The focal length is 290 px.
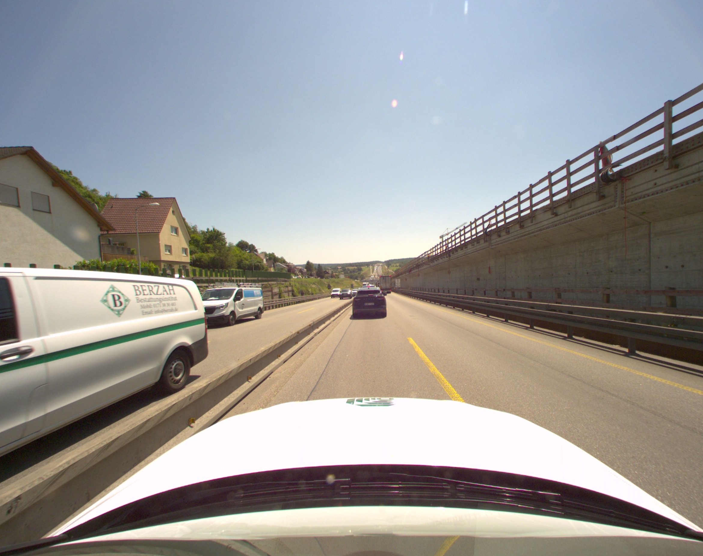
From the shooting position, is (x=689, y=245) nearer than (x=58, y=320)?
No

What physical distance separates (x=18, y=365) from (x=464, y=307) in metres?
20.2

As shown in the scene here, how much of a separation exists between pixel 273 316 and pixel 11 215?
1849 centimetres

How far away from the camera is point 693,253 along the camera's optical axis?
769cm

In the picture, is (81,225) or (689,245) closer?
(689,245)

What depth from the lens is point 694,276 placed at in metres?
7.69

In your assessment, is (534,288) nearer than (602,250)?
No

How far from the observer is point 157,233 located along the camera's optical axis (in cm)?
3772

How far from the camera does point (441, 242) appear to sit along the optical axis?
31819 mm

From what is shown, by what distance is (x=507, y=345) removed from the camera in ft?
23.6

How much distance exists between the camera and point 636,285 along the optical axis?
9.48 m

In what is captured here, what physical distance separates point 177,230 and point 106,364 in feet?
149

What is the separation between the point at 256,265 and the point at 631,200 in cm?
7466

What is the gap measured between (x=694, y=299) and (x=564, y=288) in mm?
5510

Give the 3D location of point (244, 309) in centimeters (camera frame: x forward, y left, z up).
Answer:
(1602, 572, -167)

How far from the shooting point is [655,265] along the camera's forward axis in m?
8.78

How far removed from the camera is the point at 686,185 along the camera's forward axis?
7005 mm

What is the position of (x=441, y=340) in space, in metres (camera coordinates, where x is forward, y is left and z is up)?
(8.11, -2.57, -1.75)

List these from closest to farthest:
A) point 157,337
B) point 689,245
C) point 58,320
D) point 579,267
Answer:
point 58,320
point 157,337
point 689,245
point 579,267

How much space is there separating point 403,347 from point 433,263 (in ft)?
101

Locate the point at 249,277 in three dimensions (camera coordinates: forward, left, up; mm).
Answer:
(27837, 9439, 45)

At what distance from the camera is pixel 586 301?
9.98 metres

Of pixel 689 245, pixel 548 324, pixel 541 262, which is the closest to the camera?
pixel 689 245
